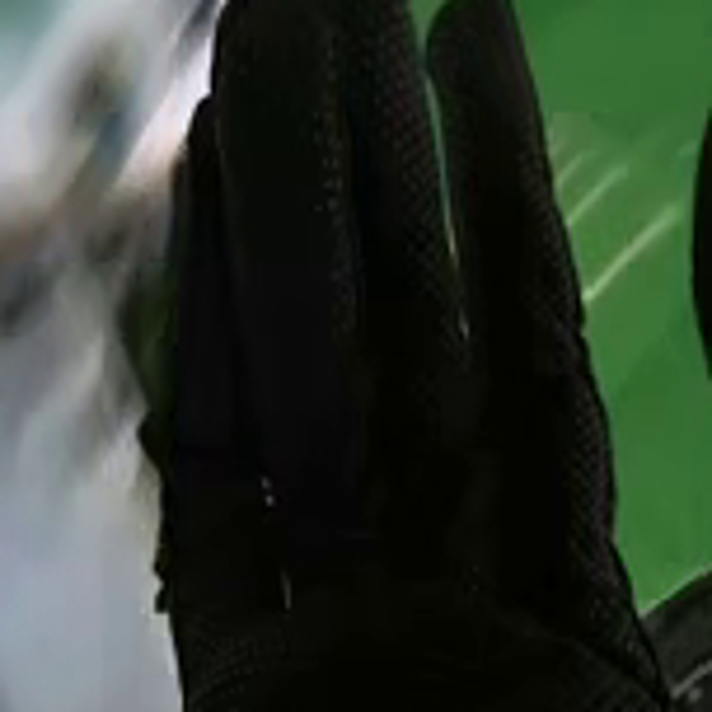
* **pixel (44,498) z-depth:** 2.86 metres
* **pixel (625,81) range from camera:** 1.20 metres
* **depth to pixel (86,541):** 2.85 metres
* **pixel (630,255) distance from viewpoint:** 1.26 metres
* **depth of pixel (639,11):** 1.17 metres
